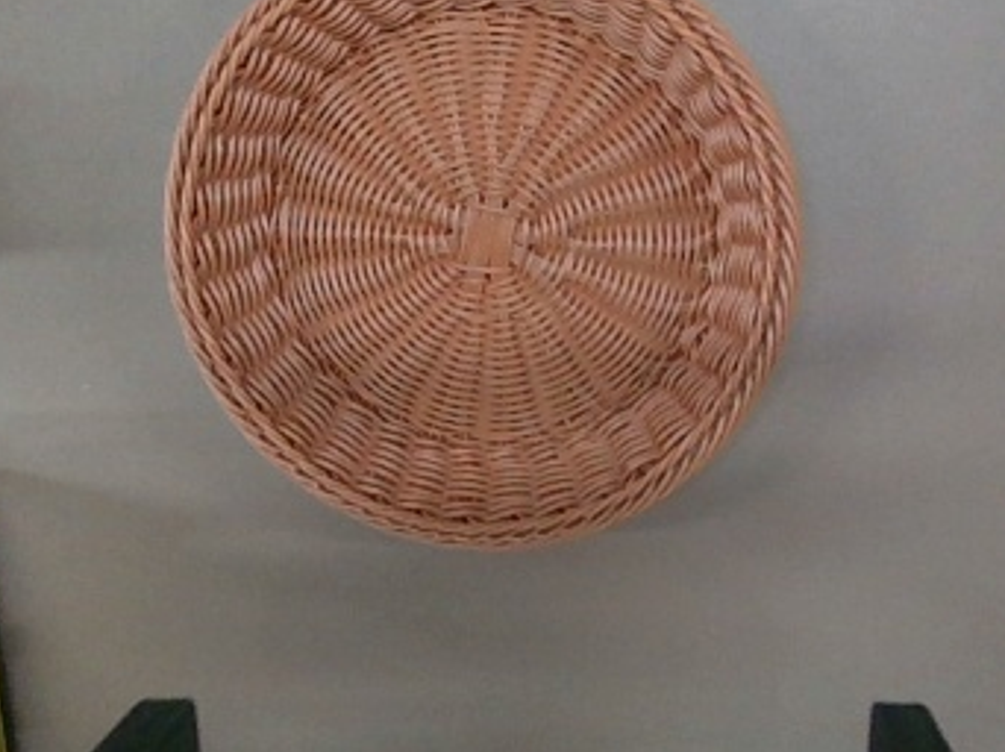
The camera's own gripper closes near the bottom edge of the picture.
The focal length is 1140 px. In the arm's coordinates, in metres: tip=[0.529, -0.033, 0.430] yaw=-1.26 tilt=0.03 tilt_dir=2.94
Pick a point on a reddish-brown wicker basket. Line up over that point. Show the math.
Reddish-brown wicker basket: pixel (486, 221)
Where the gripper would land: (610, 302)
Gap right in the image ≈ -0.060 m
Gap up in the image ≈ 0.041 m
Image right, in the arm's axes = (cos(yaw), sin(yaw)) = (cos(-1.26), sin(-1.26)) = (0.306, -0.952)
Image up, in the arm's axes = (-sin(yaw), cos(yaw)) = (0.952, 0.306)
Move = gap right · image right + gap up · image up = -0.060 · (0.306, -0.952) + 0.041 · (0.952, 0.306) = (0.021, 0.070) m
New position = tip + move = (0.529, -0.033) + (0.021, 0.070) = (0.550, 0.037) m
Length of the move = √(0.021² + 0.070²) = 0.073 m
Already lined up (within 0.02 m)? 0.073 ≥ 0.02, so no
